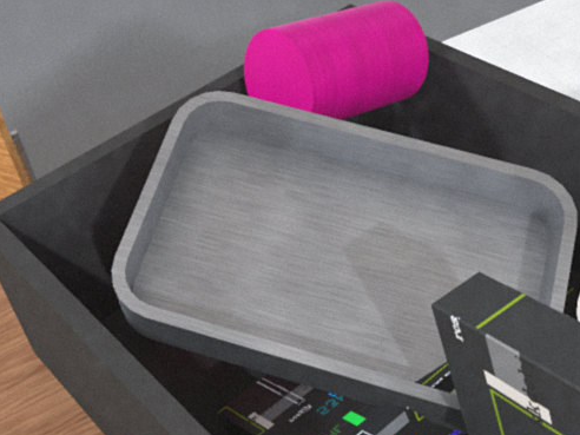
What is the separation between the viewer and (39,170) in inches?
84.39

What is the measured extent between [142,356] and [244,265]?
0.135 m

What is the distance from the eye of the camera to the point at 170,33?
256.4cm

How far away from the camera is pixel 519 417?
1.121ft

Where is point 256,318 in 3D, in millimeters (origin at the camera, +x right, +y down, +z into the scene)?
(-17, 52, 451)

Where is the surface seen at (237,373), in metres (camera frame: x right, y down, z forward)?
(-0.032, 0.096, 0.542)

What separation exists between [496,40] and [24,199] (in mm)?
463

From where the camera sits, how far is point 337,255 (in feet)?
1.540

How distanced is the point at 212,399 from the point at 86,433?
7.8cm

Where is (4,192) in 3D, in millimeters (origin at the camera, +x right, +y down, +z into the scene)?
(-436, -38, 1339)

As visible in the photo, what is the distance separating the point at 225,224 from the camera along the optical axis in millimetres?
476

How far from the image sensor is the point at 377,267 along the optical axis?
467mm

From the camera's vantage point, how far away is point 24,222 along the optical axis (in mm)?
511

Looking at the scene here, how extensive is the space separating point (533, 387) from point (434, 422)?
0.119 m

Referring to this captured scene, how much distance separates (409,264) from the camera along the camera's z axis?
1.536 ft

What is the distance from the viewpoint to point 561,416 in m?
0.313

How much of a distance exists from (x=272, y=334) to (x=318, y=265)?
4.5cm
